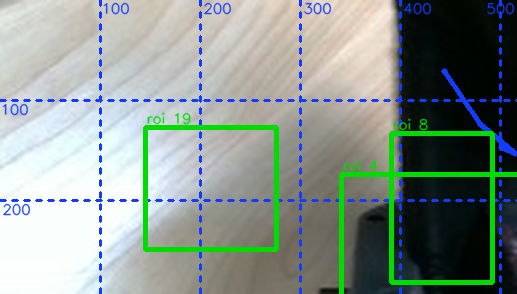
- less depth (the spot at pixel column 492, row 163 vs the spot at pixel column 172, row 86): The spot at pixel column 492, row 163
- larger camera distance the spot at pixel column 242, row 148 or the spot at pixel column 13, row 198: The spot at pixel column 242, row 148
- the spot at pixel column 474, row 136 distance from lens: 10 centimeters
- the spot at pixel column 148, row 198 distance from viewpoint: 23 centimeters
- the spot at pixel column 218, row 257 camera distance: 22 centimeters
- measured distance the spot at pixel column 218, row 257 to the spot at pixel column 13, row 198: 6 centimeters
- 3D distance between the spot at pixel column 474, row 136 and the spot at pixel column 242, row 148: 16 centimeters
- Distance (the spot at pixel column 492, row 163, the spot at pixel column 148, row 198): 14 centimeters
